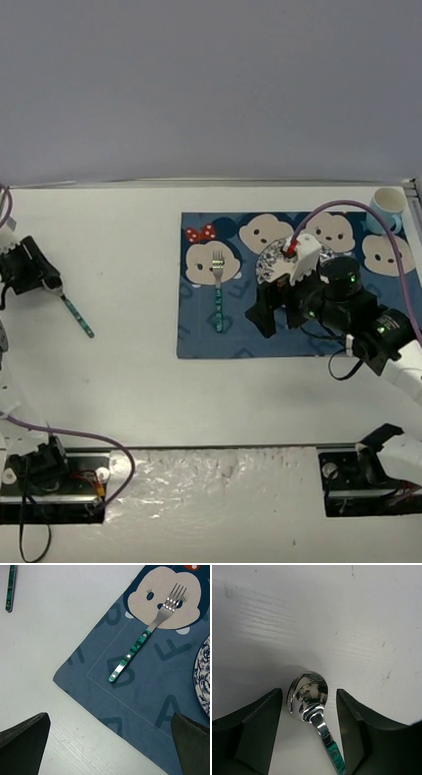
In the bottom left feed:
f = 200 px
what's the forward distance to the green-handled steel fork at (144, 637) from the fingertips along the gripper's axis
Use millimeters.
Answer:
About 223 millimeters.
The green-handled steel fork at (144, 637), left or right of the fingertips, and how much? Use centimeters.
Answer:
6.1 centimeters right, more or less.
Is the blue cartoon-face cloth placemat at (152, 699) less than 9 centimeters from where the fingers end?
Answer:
No.
